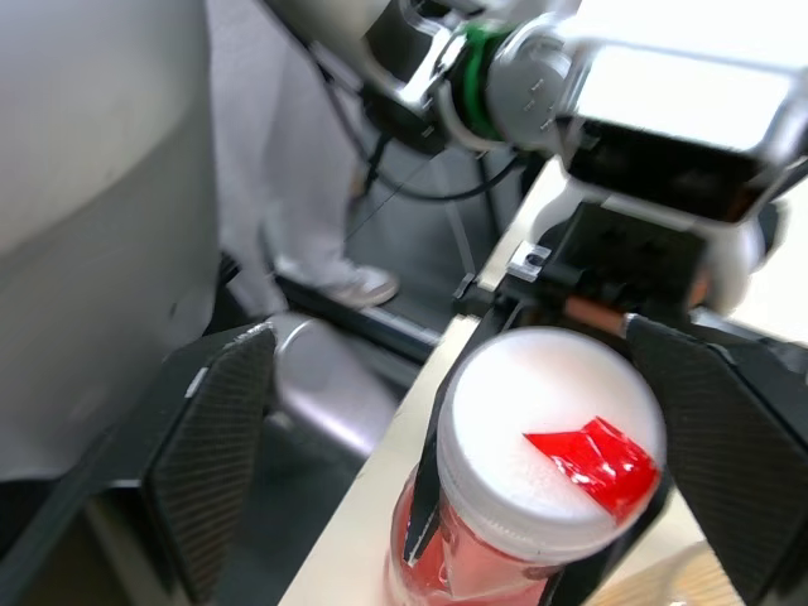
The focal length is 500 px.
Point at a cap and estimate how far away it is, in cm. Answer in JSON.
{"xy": [537, 381], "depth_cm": 9.3}
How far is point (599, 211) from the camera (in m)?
0.134
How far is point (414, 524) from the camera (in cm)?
11.1
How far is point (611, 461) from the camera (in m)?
0.083
